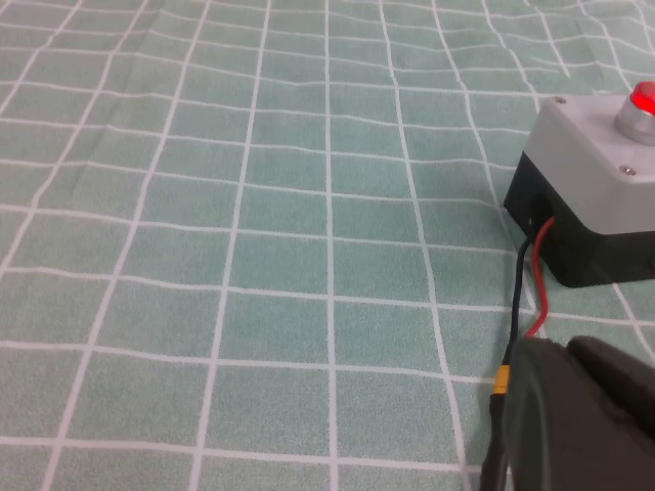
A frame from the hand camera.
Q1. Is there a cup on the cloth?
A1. No, there is no cup in view.

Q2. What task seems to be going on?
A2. Possibly reaching to press a button

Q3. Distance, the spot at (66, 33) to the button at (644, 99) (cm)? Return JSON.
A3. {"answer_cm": 38.0}

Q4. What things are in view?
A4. Grey and black box with a red button, red and black wires, checkered green cloth, dark gripper part

